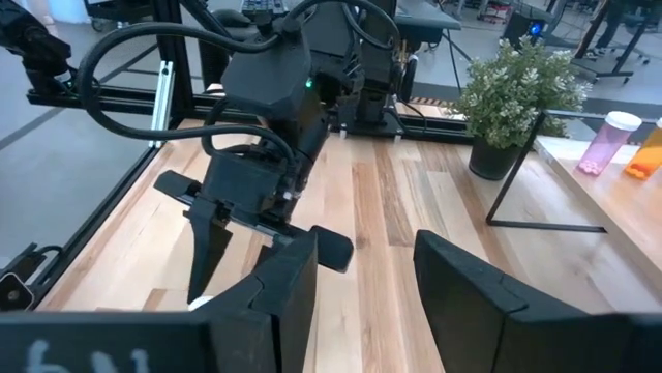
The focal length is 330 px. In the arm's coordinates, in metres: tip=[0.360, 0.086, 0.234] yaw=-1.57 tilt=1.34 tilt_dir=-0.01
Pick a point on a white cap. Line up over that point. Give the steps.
White cap: at (622, 119)
Where the gripper would land: below the image
Offset right in the image ≈ 0.265 m
Offset up in the image ≈ 0.220 m
Image right, in the arm's axes = (cos(yaw), sin(yaw)) = (cos(-1.57), sin(-1.57)) = (0.001, -1.000)
Image up, in the arm's axes = (-sin(yaw), cos(yaw)) = (1.000, 0.001)
Move = offset right × image right + offset up × image up = 0.265 × (0.001, -1.000) + 0.220 × (1.000, 0.001) = (0.220, -0.265) m
Goal = tip + move = (0.360, 0.086) + (0.220, -0.265) = (0.580, -0.179) m
Distance to move = √(0.220² + (-0.265)²) = 0.344 m
Lined up already (within 0.02 m)? 0.344 ≥ 0.02, so no
